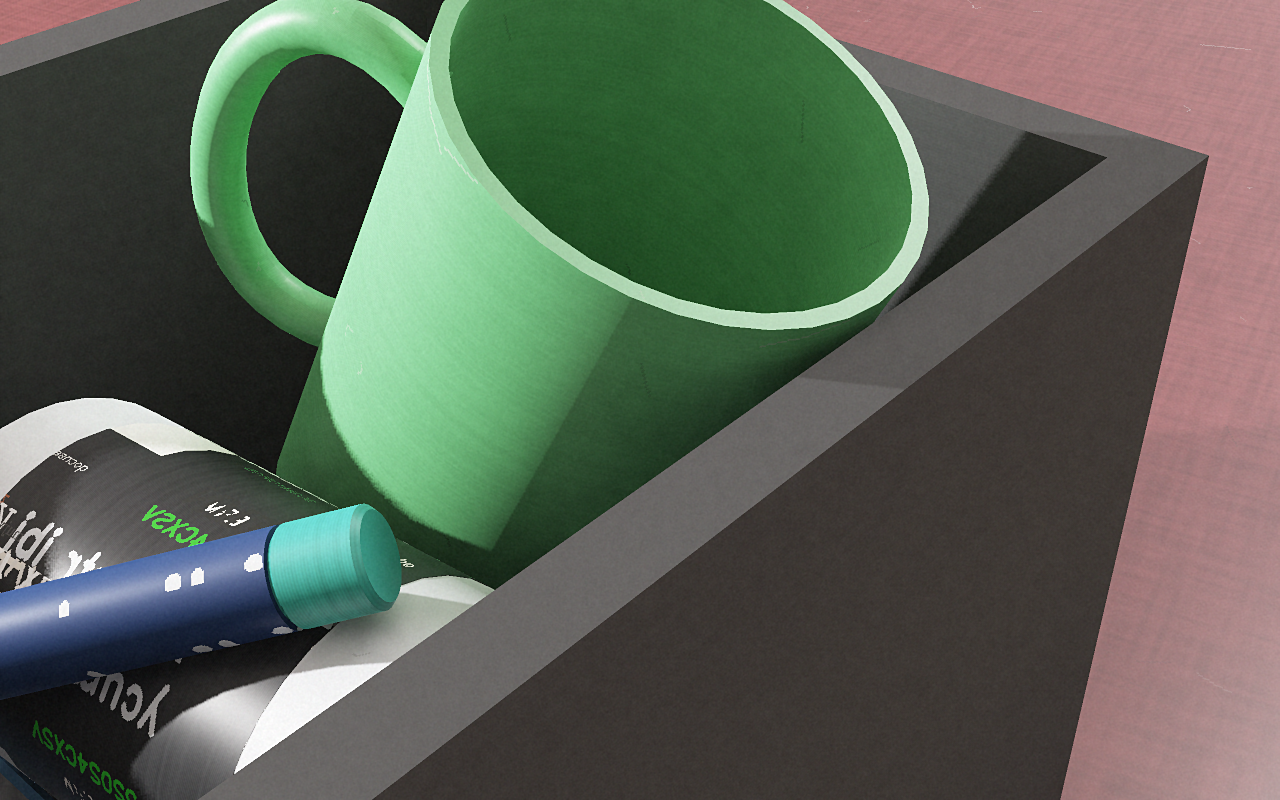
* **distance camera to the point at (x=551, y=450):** 26.4 cm
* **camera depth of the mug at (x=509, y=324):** 24.9 cm
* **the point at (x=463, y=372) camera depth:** 26.1 cm
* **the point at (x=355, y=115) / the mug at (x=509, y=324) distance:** 16.7 cm
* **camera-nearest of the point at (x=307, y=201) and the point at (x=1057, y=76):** the point at (x=307, y=201)
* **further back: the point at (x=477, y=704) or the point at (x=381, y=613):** the point at (x=381, y=613)
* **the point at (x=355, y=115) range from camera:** 40.0 cm
